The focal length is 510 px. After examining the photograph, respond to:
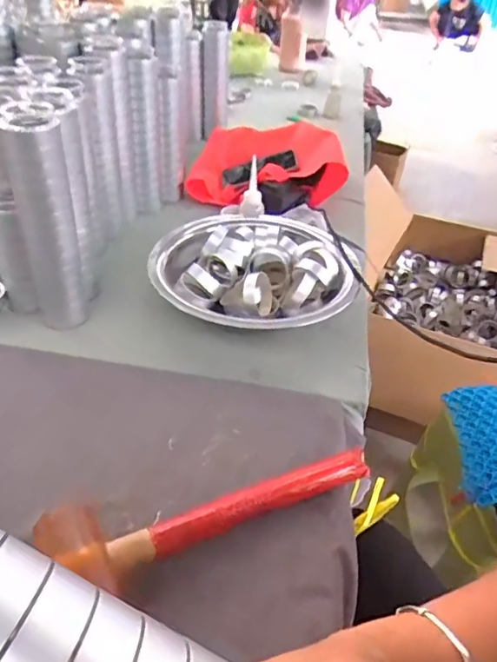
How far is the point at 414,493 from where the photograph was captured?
3.967 ft

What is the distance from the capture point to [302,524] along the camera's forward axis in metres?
0.50

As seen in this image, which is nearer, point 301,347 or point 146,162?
point 301,347

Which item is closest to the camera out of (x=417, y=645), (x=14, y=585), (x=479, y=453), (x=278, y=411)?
(x=14, y=585)

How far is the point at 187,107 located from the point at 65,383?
2.487 ft

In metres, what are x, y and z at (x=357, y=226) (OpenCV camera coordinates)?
(0.236, -0.227, 1.112)

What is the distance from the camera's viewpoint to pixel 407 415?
124.1cm

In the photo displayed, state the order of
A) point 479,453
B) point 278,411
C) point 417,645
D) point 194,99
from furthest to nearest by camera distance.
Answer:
point 194,99 > point 479,453 > point 278,411 > point 417,645

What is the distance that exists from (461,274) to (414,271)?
0.14 metres

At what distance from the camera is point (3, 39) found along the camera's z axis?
0.94 meters

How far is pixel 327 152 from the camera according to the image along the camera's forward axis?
3.480ft

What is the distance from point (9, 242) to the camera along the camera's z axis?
0.65m

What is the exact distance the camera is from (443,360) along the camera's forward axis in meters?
1.41

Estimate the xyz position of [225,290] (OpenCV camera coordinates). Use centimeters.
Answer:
(-3.5, -6.1, 77.1)

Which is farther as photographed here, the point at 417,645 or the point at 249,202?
the point at 249,202

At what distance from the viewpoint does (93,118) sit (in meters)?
0.73

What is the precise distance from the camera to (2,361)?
2.053ft

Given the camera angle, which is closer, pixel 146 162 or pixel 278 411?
pixel 278 411

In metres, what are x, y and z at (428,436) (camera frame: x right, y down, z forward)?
(0.355, 0.208, 1.012)

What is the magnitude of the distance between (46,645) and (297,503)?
357mm

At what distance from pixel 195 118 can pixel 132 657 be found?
1.15m

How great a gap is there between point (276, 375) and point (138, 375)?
20.8 cm

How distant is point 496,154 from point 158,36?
2145 mm
